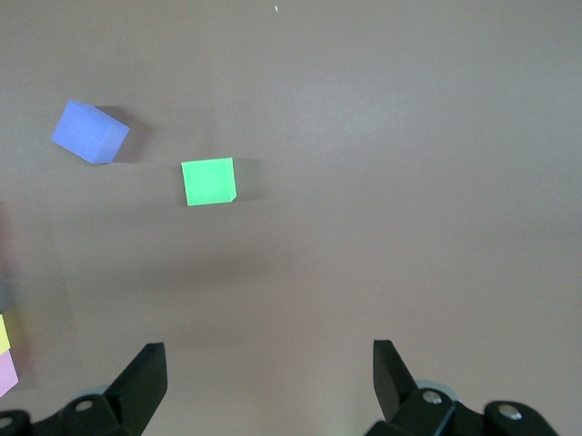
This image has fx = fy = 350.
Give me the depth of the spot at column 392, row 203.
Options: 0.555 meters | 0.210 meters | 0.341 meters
0.555 meters
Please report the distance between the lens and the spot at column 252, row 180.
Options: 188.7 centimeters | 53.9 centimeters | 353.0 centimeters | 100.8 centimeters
53.9 centimeters
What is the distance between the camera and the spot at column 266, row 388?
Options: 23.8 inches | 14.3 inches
23.8 inches
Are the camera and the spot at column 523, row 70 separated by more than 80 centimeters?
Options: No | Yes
No
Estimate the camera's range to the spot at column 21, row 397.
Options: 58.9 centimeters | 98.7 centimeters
58.9 centimeters
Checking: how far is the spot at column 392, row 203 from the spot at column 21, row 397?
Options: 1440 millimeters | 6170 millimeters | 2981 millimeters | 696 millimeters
696 millimeters
